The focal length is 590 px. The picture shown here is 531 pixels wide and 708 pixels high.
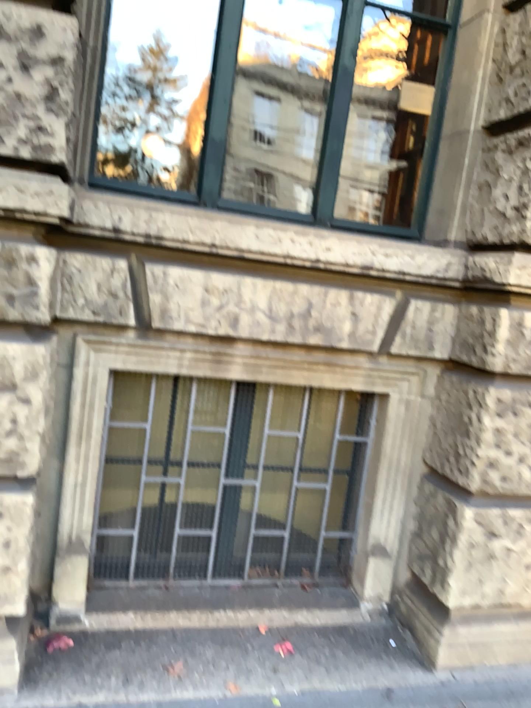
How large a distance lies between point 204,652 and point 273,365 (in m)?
1.20

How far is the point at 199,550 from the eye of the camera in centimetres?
276

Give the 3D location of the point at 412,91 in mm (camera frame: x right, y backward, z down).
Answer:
(1126, -4523, -1946)

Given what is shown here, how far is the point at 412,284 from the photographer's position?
2.60 m

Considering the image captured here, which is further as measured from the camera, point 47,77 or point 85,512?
point 85,512

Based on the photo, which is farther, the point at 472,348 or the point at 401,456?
the point at 401,456

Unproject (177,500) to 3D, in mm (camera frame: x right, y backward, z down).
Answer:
(-393, -2664, 694)

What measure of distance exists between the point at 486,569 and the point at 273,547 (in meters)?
0.95

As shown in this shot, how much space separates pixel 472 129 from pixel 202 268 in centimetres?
135

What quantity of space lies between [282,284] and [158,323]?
0.53 metres

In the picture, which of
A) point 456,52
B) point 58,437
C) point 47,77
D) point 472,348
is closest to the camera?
point 47,77

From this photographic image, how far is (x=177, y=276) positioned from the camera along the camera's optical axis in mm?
2305

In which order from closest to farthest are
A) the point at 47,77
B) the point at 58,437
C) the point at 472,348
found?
the point at 47,77
the point at 58,437
the point at 472,348

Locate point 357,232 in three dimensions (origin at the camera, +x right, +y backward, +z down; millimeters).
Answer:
(391, -2510, -482)

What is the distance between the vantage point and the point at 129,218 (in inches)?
85.3

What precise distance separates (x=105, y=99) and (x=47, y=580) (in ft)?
6.42

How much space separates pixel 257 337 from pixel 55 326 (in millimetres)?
786

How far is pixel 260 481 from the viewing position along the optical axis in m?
2.77

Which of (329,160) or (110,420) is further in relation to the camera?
(329,160)

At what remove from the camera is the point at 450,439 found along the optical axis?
261 cm

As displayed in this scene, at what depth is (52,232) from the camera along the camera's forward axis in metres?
2.15

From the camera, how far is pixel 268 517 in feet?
9.18

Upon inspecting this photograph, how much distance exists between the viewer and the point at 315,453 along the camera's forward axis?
2.82 metres
